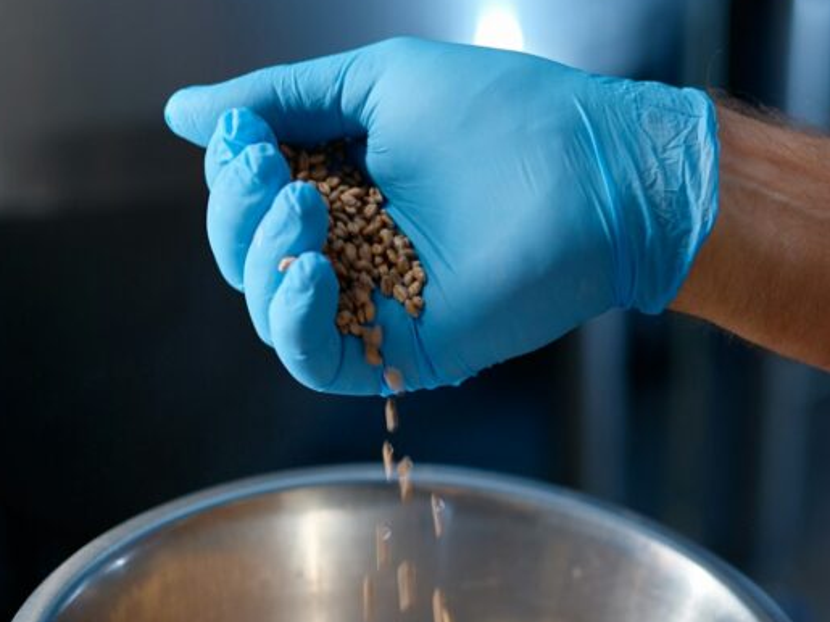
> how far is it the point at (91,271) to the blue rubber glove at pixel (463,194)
13.6 centimetres
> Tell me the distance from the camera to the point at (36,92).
69.6 centimetres
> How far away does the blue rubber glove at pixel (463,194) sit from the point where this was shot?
67.1 centimetres
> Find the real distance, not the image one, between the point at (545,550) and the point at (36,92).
21.2 centimetres
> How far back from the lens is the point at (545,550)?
72.2 centimetres
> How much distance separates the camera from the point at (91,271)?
73.0 centimetres
